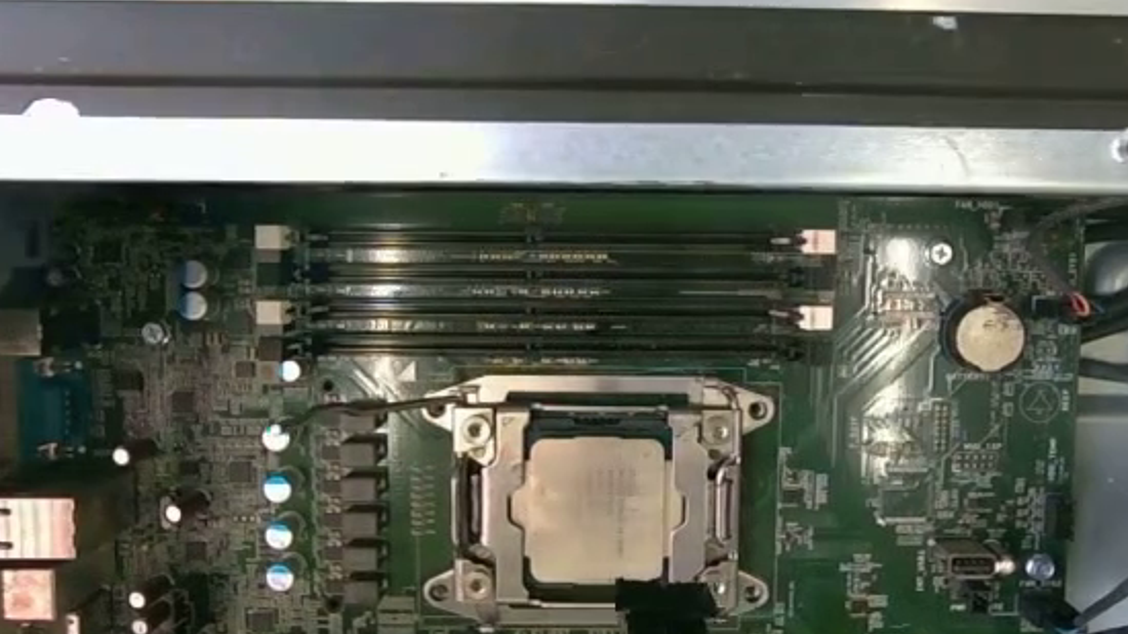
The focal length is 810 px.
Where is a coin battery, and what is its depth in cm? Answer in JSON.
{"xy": [983, 335], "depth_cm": 23.6}
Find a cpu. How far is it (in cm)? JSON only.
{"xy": [597, 511], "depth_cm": 23.6}
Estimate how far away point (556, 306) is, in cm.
23.8
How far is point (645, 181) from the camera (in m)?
0.09
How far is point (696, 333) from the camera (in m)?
0.24
